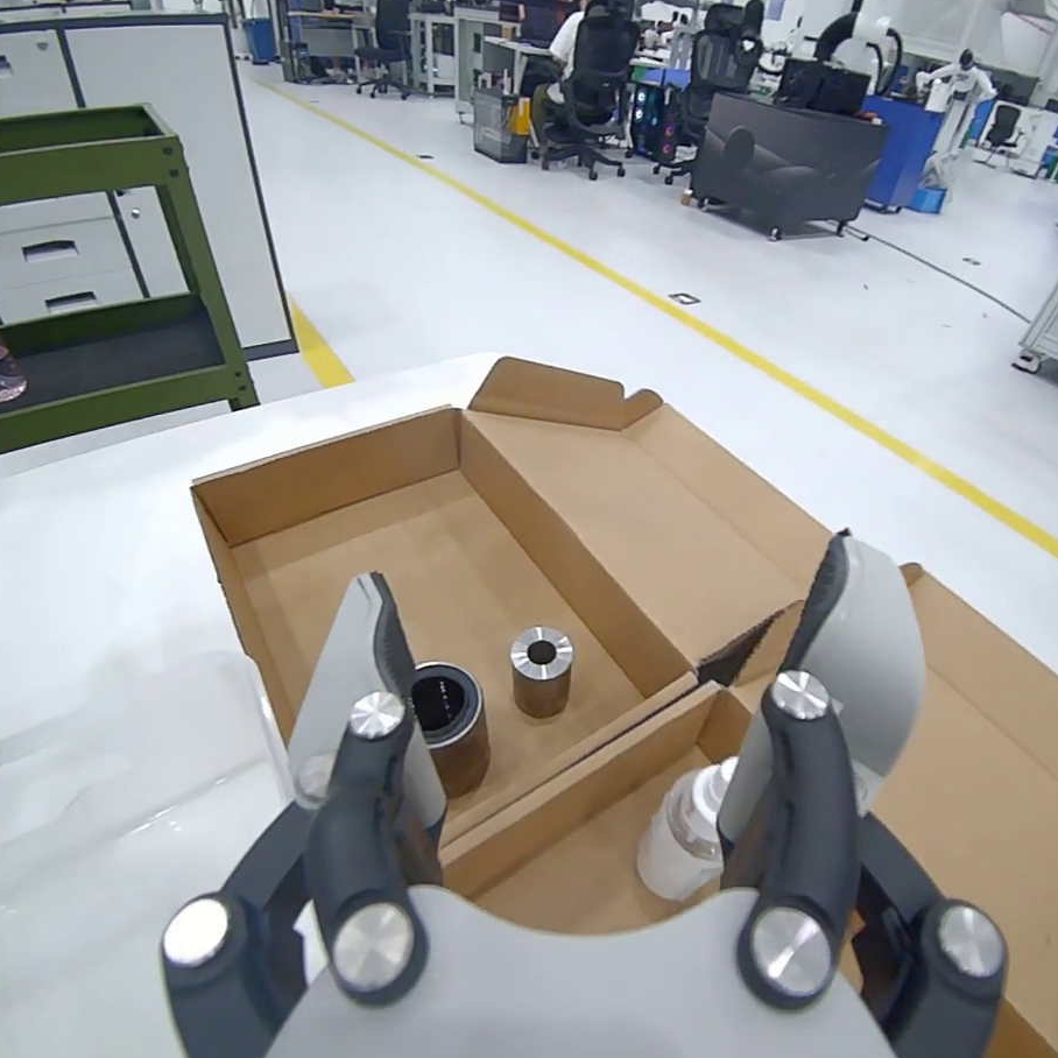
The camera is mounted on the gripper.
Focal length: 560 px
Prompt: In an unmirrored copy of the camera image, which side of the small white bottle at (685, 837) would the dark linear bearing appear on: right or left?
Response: left

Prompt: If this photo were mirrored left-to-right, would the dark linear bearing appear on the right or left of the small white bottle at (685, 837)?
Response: right

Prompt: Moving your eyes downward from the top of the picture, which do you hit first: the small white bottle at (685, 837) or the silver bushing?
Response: the silver bushing

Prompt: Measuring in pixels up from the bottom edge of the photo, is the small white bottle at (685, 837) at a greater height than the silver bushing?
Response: no

